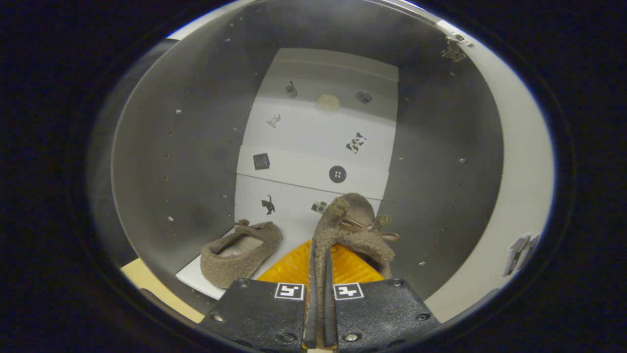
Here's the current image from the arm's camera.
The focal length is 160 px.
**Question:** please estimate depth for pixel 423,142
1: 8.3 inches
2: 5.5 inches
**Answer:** 1

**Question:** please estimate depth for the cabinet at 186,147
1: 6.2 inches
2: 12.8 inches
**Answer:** 1

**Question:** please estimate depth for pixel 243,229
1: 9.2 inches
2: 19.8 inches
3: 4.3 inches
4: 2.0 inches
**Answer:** 1

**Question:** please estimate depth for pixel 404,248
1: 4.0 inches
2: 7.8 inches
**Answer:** 2

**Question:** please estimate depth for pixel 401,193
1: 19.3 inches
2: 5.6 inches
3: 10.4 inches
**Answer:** 3

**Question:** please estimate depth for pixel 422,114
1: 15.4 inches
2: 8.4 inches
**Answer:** 2

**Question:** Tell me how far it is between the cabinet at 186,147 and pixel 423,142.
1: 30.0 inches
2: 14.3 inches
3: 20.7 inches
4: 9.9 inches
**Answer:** 2

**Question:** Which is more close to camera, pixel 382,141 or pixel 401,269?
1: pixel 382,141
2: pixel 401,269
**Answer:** 2

